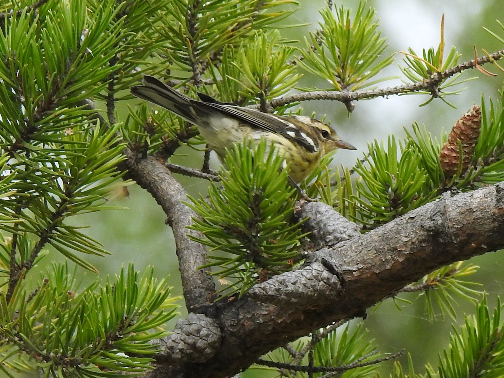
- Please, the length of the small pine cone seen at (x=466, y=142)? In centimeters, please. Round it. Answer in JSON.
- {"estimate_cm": 4}
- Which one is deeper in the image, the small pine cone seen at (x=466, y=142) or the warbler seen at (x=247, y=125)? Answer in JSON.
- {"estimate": "warbler"}
